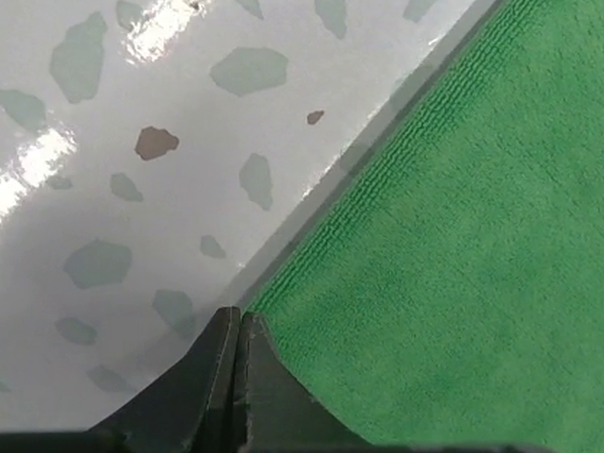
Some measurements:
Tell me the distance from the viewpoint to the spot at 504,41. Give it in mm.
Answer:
roughly 163 mm
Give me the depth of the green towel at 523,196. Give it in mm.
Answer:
roughly 175 mm
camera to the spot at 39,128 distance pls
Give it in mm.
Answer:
roughly 139 mm
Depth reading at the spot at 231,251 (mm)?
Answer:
roughly 159 mm
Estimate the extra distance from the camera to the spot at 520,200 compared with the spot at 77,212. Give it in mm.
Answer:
roughly 29 mm
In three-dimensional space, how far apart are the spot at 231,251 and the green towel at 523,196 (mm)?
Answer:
roughly 90 mm
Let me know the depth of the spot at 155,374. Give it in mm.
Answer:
roughly 161 mm
